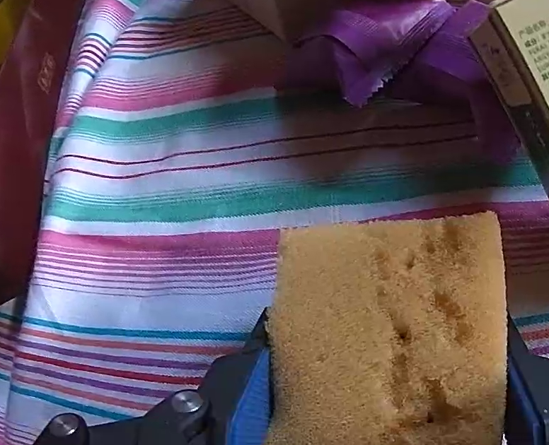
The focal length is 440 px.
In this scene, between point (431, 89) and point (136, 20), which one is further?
point (136, 20)

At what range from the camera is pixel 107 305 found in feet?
0.510

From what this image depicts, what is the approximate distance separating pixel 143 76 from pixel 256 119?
0.269 ft

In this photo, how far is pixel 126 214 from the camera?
0.566 feet

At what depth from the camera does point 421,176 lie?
0.140 meters

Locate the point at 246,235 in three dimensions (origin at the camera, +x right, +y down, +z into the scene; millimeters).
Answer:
(-10, 5, 152)

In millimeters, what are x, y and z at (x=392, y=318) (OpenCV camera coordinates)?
(26, 22, 93)

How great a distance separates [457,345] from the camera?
8.5 cm

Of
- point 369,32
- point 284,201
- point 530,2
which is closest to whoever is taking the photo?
point 530,2

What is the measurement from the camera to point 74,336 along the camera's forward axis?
154 millimetres

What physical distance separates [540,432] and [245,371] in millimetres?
61

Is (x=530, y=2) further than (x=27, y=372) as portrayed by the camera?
No

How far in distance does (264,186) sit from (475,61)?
86 millimetres

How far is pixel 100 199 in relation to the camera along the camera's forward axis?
17.9 cm

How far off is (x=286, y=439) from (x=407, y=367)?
0.034 metres

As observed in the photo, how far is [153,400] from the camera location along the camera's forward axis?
13.4cm

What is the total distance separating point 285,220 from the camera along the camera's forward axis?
150 millimetres

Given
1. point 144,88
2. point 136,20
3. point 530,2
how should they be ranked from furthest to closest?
point 136,20, point 144,88, point 530,2

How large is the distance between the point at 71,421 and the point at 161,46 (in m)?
0.201

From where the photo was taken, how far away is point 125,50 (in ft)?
0.744

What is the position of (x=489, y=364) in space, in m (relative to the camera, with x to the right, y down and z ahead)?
(0.044, 0.031, 0.081)
